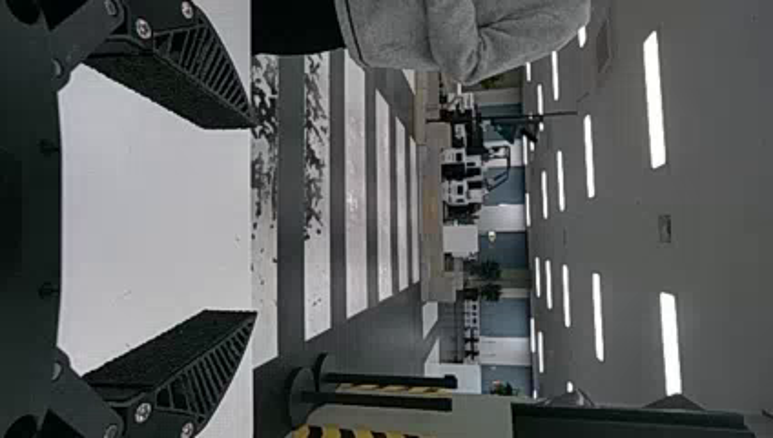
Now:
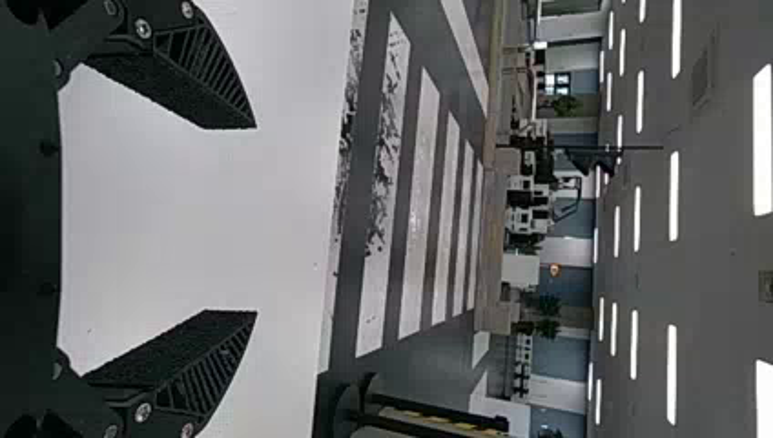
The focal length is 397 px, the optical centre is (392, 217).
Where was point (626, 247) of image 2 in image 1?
[553, 208]
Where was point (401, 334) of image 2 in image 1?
[350, 313]
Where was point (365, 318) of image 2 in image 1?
[311, 301]
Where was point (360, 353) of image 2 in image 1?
[309, 336]
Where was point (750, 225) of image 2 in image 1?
[650, 177]
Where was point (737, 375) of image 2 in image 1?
[647, 307]
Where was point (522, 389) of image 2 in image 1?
[473, 352]
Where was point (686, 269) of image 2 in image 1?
[603, 221]
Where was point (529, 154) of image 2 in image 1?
[459, 127]
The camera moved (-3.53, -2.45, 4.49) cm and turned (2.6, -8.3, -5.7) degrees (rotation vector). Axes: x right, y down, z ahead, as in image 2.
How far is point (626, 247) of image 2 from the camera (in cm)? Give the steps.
In image 1: (553, 208)
Lens distortion: small
Corrected for the turn = (553, 208) rotated by (-2.6, 8.3, 5.7) degrees = (624, 246)
Disparity in x = 624 - 626 = -2 px, too small to triangulate
Estimated depth ≈ 862.5 cm
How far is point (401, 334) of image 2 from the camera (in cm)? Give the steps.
In image 1: (350, 313)
Lens distortion: small
Corrected for the turn = (350, 313) rotated by (-2.6, 8.3, 5.7) degrees = (397, 330)
Disparity in x = 397 - 401 = -4 px, too small to triangulate
Estimated depth ≈ 314.5 cm
